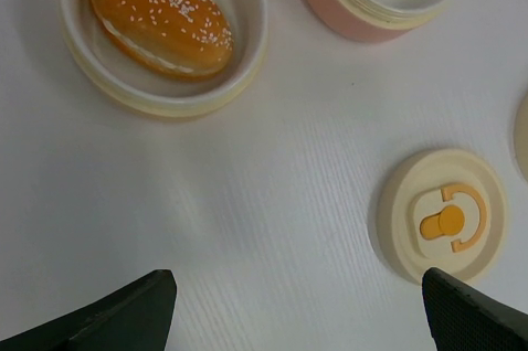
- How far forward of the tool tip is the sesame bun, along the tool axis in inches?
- Around 5.8 in forward.
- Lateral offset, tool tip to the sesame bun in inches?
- 2.9 in to the left, approximately.
